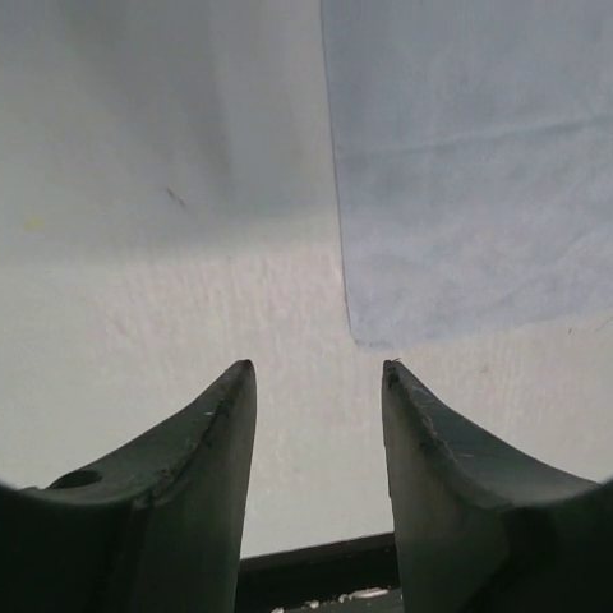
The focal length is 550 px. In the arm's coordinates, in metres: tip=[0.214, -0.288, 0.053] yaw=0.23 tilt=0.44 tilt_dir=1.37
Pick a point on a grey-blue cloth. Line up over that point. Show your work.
Grey-blue cloth: pixel (533, 114)
Where the gripper would land: (293, 298)
Gap right in the picture ≈ 0.078 m
Gap up in the picture ≈ 0.059 m
Picture right, in the arm's axes = (cos(yaw), sin(yaw)) = (cos(0.23), sin(0.23)) = (0.974, 0.228)
Picture up, in the arm's axes = (-sin(yaw), cos(yaw)) = (-0.228, 0.974)
Move = gap right * picture right + gap up * picture up = 0.078 * (0.974, 0.228) + 0.059 * (-0.228, 0.974) = (0.063, 0.075) m
Goal = tip + move = (0.214, -0.288) + (0.063, 0.075) = (0.277, -0.213) m
Distance to move = sqrt(0.063^2 + 0.075^2) = 0.098 m
Lined up to begin with (within 0.02 m)? 0.098 >= 0.02, so no
